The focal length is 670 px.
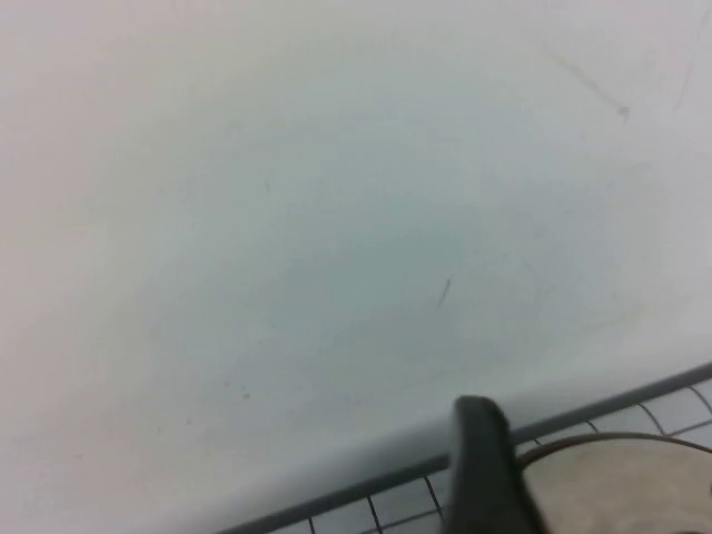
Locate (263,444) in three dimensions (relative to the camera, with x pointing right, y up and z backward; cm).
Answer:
(-6.8, -13.0, -52.0)

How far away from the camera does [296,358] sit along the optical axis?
45.2cm

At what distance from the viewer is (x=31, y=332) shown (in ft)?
1.245

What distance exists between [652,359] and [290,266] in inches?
14.16

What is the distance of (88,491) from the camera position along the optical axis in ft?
1.627

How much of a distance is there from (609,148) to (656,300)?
0.179 meters

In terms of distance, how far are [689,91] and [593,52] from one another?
2.97 inches

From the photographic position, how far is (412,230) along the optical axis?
0.400 metres

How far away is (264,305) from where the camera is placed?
41.0 centimetres

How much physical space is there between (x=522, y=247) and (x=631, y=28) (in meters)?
0.143

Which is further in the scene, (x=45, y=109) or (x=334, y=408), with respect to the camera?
(x=334, y=408)

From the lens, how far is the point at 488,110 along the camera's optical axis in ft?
1.167

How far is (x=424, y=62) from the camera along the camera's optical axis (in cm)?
32.7

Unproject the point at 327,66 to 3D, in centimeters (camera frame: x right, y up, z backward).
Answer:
(-1.1, 9.8, -31.5)

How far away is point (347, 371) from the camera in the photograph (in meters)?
0.477

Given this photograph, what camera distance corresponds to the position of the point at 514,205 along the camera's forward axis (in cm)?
40.6

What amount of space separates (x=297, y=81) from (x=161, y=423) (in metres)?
0.269

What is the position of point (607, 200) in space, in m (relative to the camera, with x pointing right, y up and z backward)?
(0.161, 0.047, -0.425)

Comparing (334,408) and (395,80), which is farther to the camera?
(334,408)

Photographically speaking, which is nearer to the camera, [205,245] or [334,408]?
[205,245]

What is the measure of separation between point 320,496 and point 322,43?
1.343 ft
